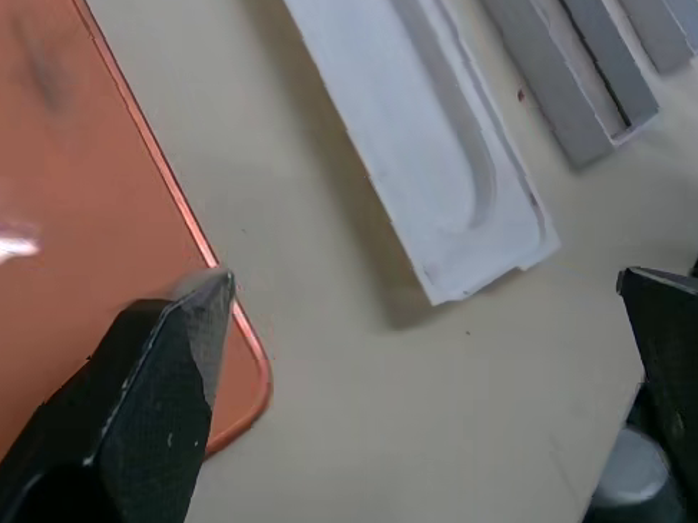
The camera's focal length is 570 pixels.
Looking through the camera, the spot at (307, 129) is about 16 centimeters away.
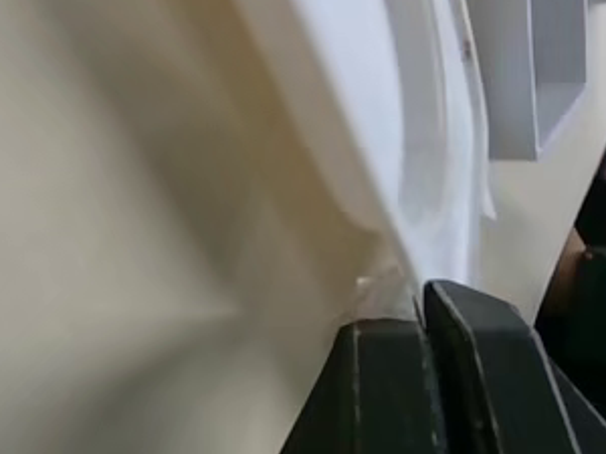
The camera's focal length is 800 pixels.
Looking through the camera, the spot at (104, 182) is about 9 centimeters away.
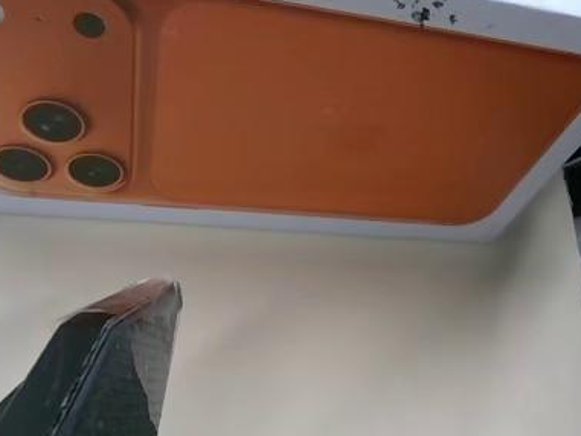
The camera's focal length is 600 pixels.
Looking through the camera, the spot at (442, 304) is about 19 centimeters away.
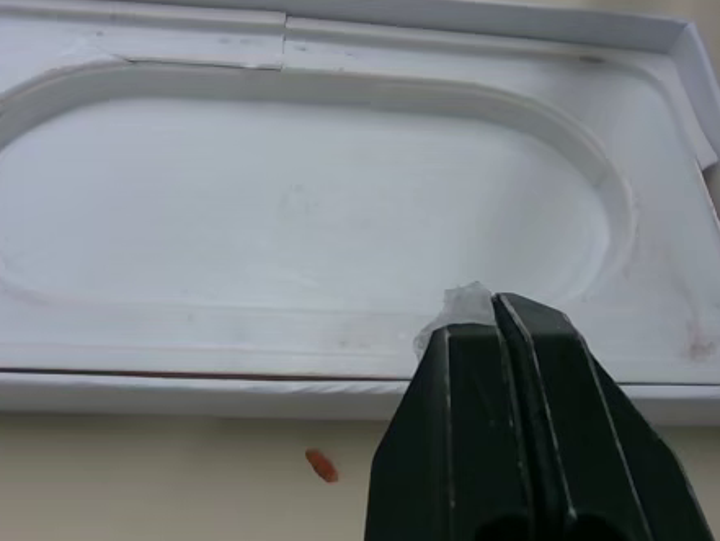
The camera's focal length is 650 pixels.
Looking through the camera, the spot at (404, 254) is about 13 centimeters away.
